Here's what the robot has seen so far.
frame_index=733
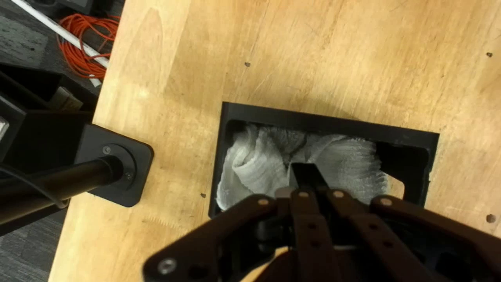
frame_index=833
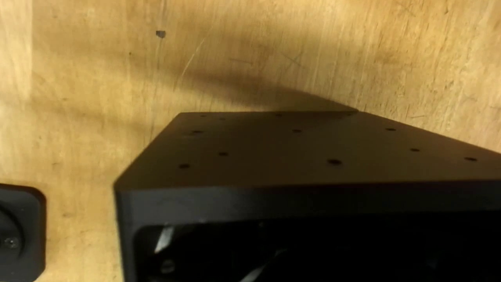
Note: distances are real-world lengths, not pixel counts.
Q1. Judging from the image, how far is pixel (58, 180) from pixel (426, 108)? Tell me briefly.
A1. Pixel (58, 180) and pixel (426, 108) sit about 11.0 inches from each other.

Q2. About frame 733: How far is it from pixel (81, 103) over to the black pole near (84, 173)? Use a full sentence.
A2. The distance of pixel (81, 103) from the black pole near (84, 173) is about 43.8 inches.

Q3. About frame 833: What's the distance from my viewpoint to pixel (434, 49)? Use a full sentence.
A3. Seen from the camera, pixel (434, 49) lies at a depth of 8.3 inches.

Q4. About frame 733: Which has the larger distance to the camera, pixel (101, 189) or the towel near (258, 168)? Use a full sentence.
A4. Of pixel (101, 189) and the towel near (258, 168), the more remote from the camera is pixel (101, 189).

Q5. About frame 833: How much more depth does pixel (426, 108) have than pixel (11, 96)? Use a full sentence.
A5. Seen from the camera, pixel (426, 108) lies further off than pixel (11, 96) by about 1.2 inches.

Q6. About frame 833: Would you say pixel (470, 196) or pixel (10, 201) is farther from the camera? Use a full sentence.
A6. Of pixel (470, 196) and pixel (10, 201), the more remote from the camera is pixel (10, 201).

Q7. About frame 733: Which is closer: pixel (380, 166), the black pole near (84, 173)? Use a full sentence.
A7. In the comparison between pixel (380, 166) and the black pole near (84, 173), the closer to the camera is pixel (380, 166).

